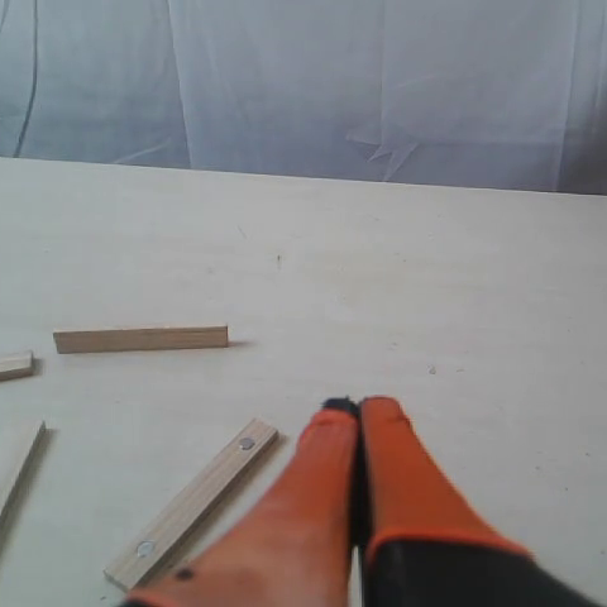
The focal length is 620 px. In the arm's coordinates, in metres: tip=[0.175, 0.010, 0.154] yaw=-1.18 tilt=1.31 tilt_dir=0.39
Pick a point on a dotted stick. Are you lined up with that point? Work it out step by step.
Dotted stick: at (191, 505)
Spot straight below the gripper: below the image
Gap right in the image ≈ -0.080 m
Gap up in the image ≈ 0.112 m
Image right, in the arm's axes = (cos(yaw), sin(yaw)) = (cos(-1.18), sin(-1.18)) = (0.381, -0.925)
Image up, in the arm's axes = (-sin(yaw), cos(yaw)) = (0.925, 0.381)
Move = gap right × image right + gap up × image up = -0.080 × (0.381, -0.925) + 0.112 × (0.925, 0.381) = (0.073, 0.117) m
Target = tip + move = (0.175, 0.010) + (0.073, 0.117) = (0.248, 0.127) m
Distance to move = √(0.073² + 0.117²) = 0.138 m
Lined up (within 0.02 m)? 0.138 ≥ 0.02, so no
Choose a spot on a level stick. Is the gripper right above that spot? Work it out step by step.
Level stick: at (142, 337)
Spot straight below the gripper: below the image
Gap right in the image ≈ -0.141 m
Gap up in the image ≈ 0.240 m
Image right, in the arm's axes = (cos(yaw), sin(yaw)) = (cos(-1.18), sin(-1.18)) = (0.381, -0.925)
Image up, in the arm's axes = (-sin(yaw), cos(yaw)) = (0.925, 0.381)
Move = gap right × image right + gap up × image up = -0.141 × (0.381, -0.925) + 0.240 × (0.925, 0.381) = (0.168, 0.222) m
Target = tip + move = (0.175, 0.010) + (0.168, 0.222) = (0.343, 0.232) m
Distance to move = √(0.168² + 0.222²) = 0.278 m
Lined up (within 0.02 m)? 0.278 ≥ 0.02, so no
